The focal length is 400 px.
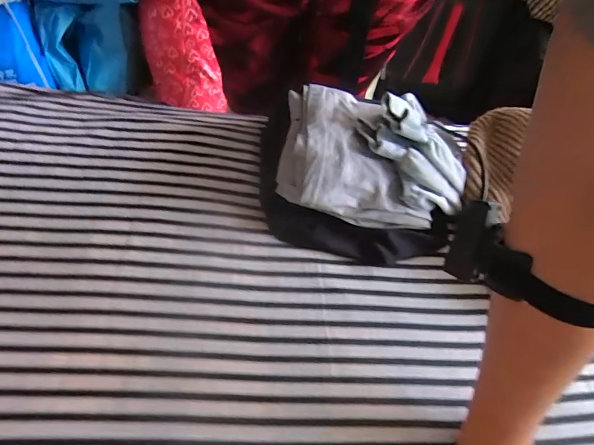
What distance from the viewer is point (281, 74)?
2.140 ft

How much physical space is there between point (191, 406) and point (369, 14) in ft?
1.69

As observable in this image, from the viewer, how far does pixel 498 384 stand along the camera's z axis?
297mm

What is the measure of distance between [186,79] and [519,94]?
98.4 cm

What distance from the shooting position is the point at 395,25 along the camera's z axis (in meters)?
0.54

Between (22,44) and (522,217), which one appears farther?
(22,44)

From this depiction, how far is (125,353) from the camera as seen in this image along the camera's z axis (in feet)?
1.34

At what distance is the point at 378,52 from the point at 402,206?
0.25 meters

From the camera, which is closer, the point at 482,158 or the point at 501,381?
the point at 501,381

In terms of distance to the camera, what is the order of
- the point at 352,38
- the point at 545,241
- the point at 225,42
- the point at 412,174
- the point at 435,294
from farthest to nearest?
the point at 225,42 → the point at 352,38 → the point at 412,174 → the point at 435,294 → the point at 545,241

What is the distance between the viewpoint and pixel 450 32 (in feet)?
3.99

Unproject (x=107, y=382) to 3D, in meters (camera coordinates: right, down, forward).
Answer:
(-0.181, 0.152, 0.394)

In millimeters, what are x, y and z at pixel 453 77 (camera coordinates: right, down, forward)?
(497, -459, 1248)

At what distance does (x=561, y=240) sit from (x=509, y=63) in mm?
1146

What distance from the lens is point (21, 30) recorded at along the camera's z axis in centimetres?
111.2

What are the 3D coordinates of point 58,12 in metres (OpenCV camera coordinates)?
(-0.657, -0.579, 1.146)

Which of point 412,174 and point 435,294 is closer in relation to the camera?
point 435,294

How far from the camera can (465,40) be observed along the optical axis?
120.9 cm

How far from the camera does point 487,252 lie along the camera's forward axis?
315 mm

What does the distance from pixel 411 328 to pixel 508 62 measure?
42.89 inches

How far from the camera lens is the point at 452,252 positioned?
13.71 inches

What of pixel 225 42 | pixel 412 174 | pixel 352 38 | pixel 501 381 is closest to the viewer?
pixel 501 381

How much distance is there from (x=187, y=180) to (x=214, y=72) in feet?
2.47
